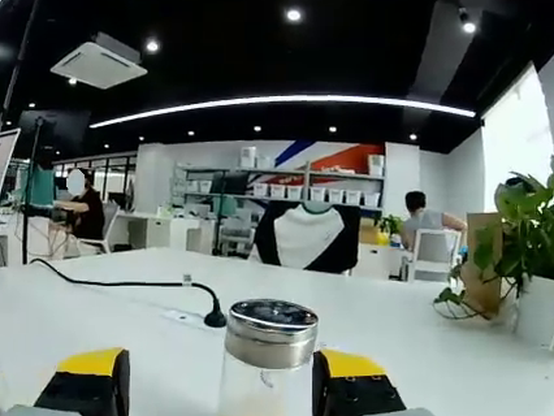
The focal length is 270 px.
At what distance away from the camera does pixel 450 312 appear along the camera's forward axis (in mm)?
546

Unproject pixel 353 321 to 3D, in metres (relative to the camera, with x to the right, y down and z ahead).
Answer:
(0.152, 0.209, 0.476)

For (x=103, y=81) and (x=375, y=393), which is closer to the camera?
(x=375, y=393)

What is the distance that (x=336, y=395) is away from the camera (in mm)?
71

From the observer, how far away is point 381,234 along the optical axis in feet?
8.711

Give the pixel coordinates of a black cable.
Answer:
(146, 284)

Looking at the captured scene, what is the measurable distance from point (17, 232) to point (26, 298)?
66.53 inches

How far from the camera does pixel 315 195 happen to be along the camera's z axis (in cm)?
492.6

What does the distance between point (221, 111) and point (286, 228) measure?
4.456m

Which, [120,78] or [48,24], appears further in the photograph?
[120,78]

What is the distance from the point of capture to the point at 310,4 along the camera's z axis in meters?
2.118

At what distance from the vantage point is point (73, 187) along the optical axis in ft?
6.287

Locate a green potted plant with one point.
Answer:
(542, 250)

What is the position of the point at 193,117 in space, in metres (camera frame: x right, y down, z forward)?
(-1.639, -1.875, 5.213)

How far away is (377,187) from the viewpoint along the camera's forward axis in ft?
15.623

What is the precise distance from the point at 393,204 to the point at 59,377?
504.0cm

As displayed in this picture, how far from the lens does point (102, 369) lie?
0.061 metres

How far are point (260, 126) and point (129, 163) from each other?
2.816 metres

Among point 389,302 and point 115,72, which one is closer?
point 389,302
